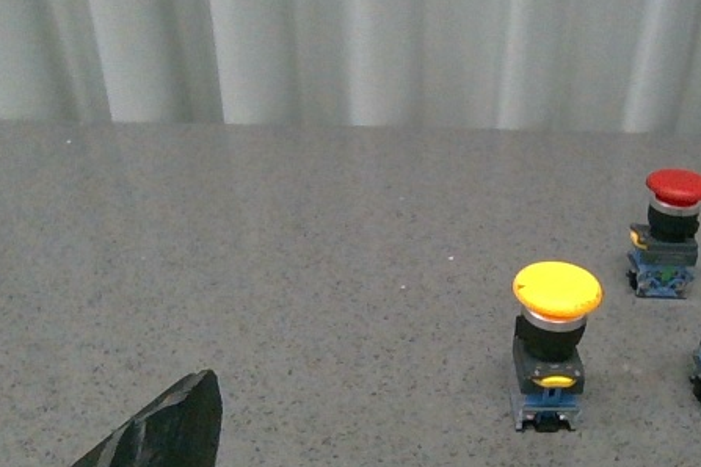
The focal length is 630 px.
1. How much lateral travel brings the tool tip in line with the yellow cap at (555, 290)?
5.5 centimetres right
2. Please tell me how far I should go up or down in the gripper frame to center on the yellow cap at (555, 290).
8.2 centimetres down
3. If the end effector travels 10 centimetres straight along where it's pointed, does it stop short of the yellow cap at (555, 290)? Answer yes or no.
yes
